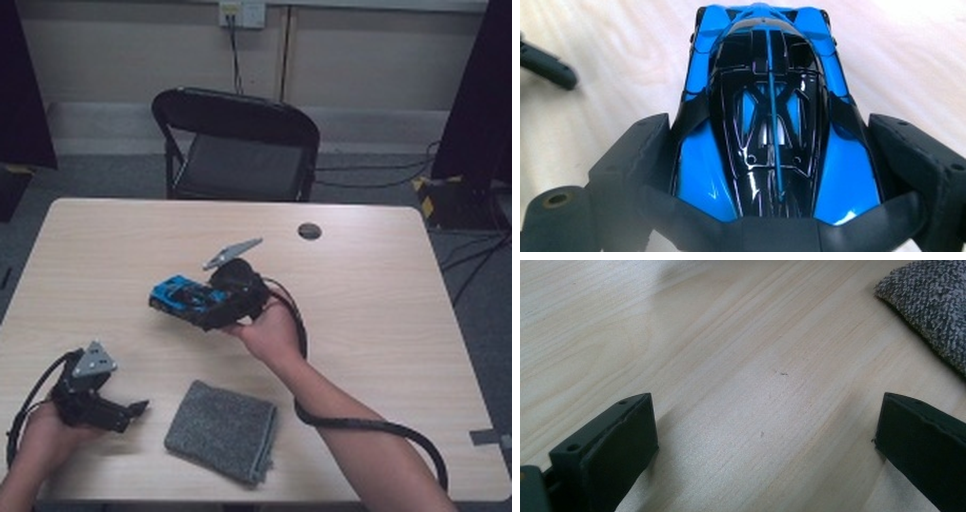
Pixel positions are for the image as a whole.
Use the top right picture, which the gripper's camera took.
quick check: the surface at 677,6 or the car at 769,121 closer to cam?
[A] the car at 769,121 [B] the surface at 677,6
A
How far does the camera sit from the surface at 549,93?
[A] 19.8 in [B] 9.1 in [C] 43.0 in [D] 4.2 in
B
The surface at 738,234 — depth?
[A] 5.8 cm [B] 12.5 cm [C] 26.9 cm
A
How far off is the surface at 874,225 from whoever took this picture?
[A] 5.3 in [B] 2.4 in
B
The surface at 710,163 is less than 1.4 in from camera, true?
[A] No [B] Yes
A
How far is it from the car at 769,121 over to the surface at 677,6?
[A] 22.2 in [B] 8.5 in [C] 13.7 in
B
